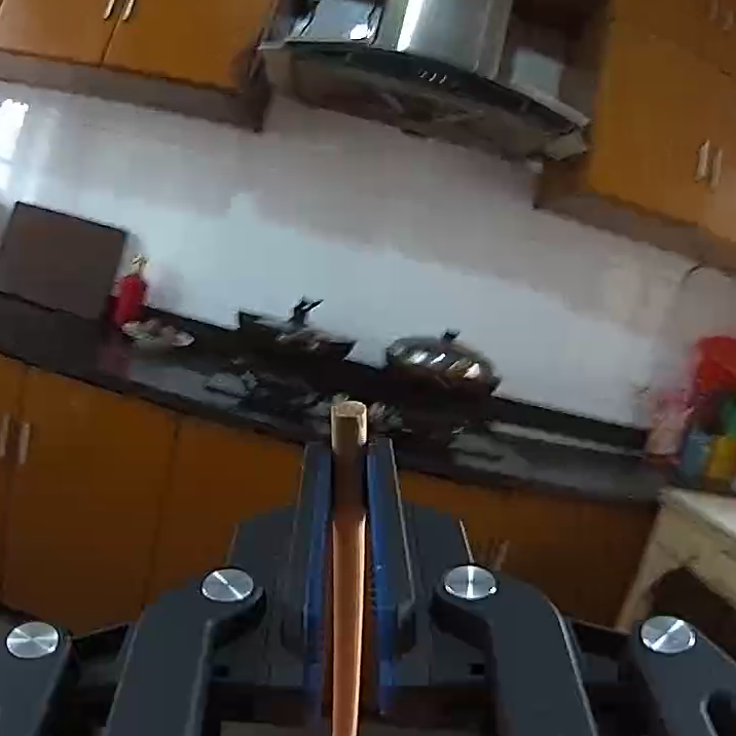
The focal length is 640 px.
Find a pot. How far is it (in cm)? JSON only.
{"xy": [441, 363], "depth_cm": 155.7}
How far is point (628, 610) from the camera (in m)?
1.33
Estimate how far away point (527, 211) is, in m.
1.95
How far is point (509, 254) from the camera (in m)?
1.95
